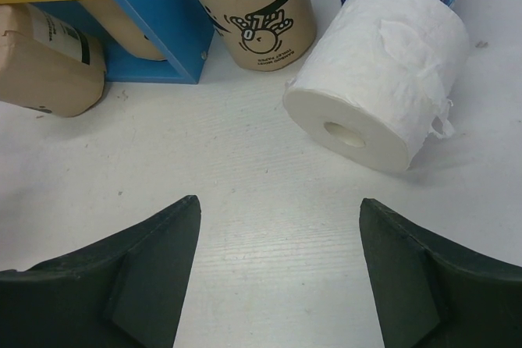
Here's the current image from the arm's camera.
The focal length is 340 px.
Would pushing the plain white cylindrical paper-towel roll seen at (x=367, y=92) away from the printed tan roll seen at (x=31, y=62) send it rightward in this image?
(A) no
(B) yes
(B) yes

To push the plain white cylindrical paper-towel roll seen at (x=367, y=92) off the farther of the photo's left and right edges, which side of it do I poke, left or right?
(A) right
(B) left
(A) right

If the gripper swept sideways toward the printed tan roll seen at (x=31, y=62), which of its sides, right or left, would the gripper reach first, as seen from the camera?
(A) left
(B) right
(B) right

